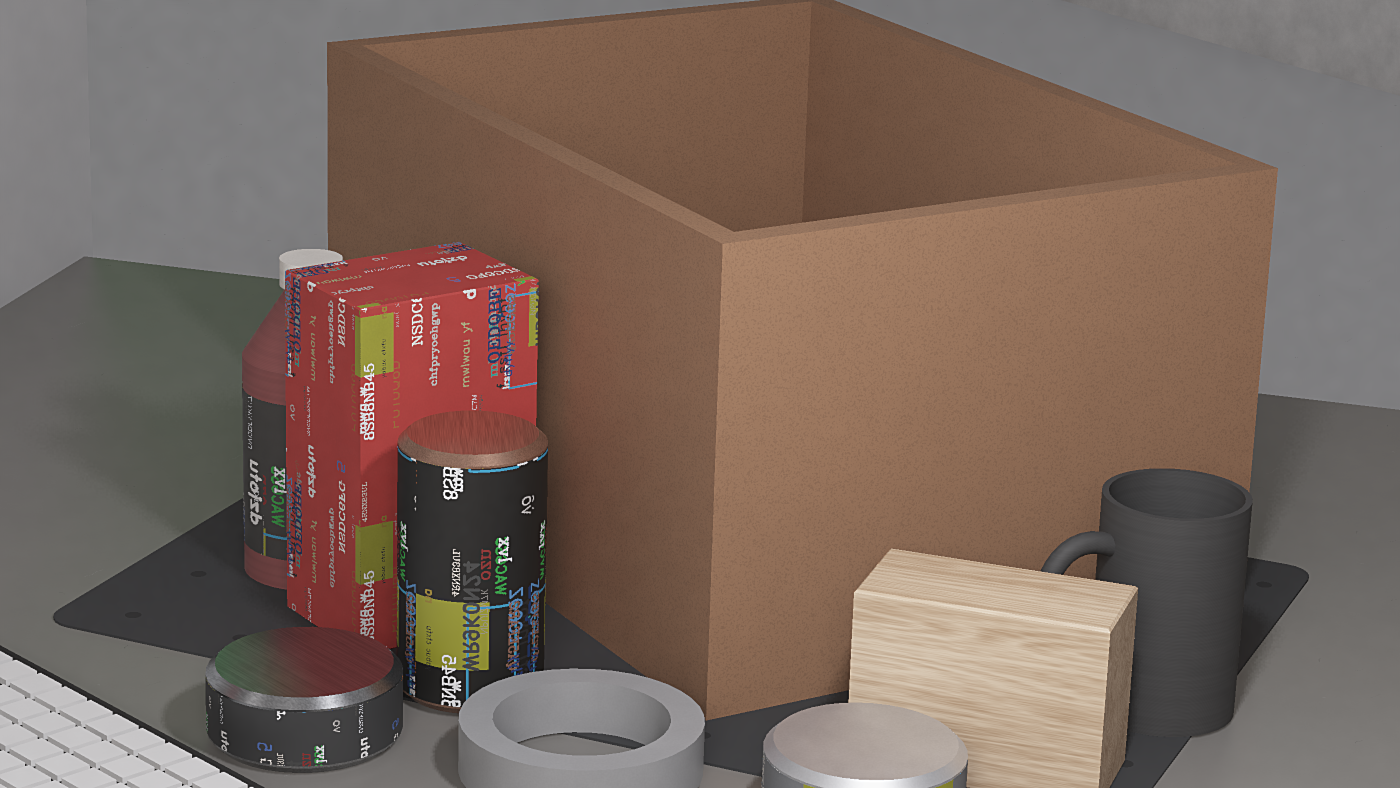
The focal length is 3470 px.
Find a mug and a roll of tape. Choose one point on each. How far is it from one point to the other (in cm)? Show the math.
Mug: at (1178, 590), depth: about 151.4 cm
Roll of tape: at (580, 711), depth: about 151.9 cm
Gap in the image plane: about 26.6 cm
Depth gap = 151.9 - 151.4 = 0.5 cm
Distance = sqrt(gap in the image plane^2 + depth gap^2) = sqrt(26.6^2 + 0.5^2) = 26.6 cm
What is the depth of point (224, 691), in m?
1.477
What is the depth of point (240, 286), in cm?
212.8
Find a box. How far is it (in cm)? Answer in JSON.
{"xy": [370, 388], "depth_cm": 155.4}
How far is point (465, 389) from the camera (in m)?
1.584
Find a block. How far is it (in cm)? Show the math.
Position in the image: (1001, 664)
Edge pixels: (851, 662), (1130, 684)
Size in the image = sqrt((1130 - 851)^2 + (684 - 662)^2) = 280 px
True size: about 11.9 cm
Depth = focal length * true size / size in the image = 3470 * 11.9 / 280 = 147.5 cm
